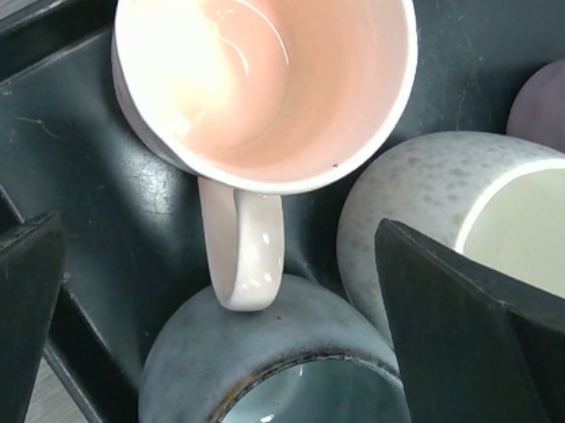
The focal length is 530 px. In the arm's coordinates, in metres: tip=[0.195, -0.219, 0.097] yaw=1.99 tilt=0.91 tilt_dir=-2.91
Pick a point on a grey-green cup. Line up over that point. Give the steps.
Grey-green cup: pixel (275, 397)
Going straight down, the gripper lands at: (174, 206)
Error right in the picture ≈ 0.044 m
Error up in the picture ≈ -0.083 m
Picture right, in the arm's axes = (cos(yaw), sin(yaw)) = (cos(1.99), sin(1.99)) = (-0.407, 0.913)
Picture up, in the arm's axes = (-sin(yaw), cos(yaw)) = (-0.913, -0.407)
Move = error right · picture right + error up · picture up = 0.044 · (-0.407, 0.913) + (-0.083) · (-0.913, -0.407) = (0.058, 0.074) m
Goal = tip + move = (0.195, -0.219) + (0.058, 0.074) = (0.253, -0.145) m
Distance to move = √(0.058² + 0.074²) = 0.094 m
Lined up to begin with (within 0.02 m)? 0.094 ≥ 0.02, so no
